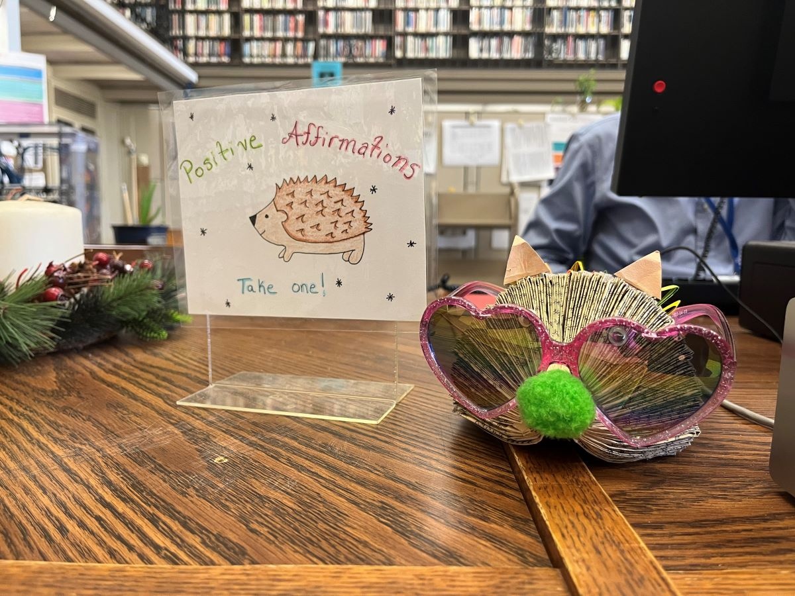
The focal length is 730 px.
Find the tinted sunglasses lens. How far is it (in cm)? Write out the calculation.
Pixel: (648, 377)
Edge pixels: (580, 373), (719, 381)
Size in the image = √((719 − 580)² + (381 − 373)²) = 139 px
Real size ≈ 6.0 cm
Depth = focal length × real size ÷ size in the image = 730 × 6.0 ÷ 139 = 31.5 cm
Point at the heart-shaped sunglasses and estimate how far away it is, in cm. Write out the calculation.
Pixel: (596, 355)
Edge pixels: (422, 341), (730, 381)
Size in the image = √((730 − 422)² + (381 − 341)²) = 311 px
Real size ≈ 13.4 cm
Depth = focal length × real size ÷ size in the image = 730 × 13.4 ÷ 311 = 31.5 cm
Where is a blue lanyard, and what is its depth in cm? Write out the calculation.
Pixel: (727, 230)
Edge pixels: (709, 197), (739, 274)
Size in the image = √((739 − 709)² + (274 − 197)²) = 83 px
Real size ≈ 10.2 cm
Depth = focal length × real size ÷ size in the image = 730 × 10.2 ÷ 83 = 89.7 cm
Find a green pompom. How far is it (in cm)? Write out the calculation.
Pixel: (556, 404)
Edge pixels: (518, 389), (593, 420)
Size in the image = √((593 − 518)² + (420 − 389)²) = 81 px
Real size ≈ 3.4 cm
Depth = focal length × real size ÷ size in the image = 730 × 3.4 ÷ 81 = 30.6 cm
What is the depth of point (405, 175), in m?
0.393
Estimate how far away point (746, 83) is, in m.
0.447
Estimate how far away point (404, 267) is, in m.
0.404
